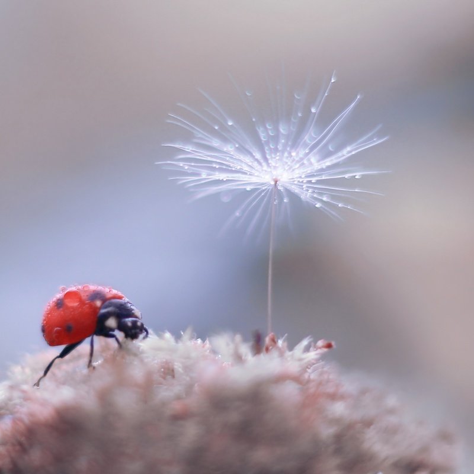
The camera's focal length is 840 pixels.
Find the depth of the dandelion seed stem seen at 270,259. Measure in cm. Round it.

Estimated at 5 cm.

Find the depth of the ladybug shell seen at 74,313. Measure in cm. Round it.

Estimated at 5 cm.

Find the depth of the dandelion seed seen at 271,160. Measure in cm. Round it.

Estimated at 6 cm.

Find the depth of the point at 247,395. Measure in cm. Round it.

Estimated at 4 cm.

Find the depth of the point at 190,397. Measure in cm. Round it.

Estimated at 4 cm.

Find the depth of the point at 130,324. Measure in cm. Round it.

Estimated at 5 cm.

